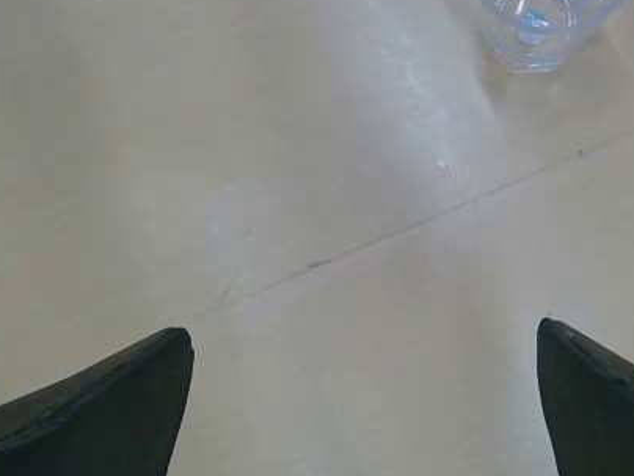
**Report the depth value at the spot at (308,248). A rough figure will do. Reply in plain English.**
It's roughly 313mm from the lens.

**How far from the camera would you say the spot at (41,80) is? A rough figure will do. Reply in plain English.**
354mm from the camera.

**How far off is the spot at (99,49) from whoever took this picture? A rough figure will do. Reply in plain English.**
Roughly 347mm from the viewpoint.

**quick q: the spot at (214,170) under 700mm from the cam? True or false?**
True

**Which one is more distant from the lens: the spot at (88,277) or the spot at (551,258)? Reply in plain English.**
The spot at (88,277), I'd say.

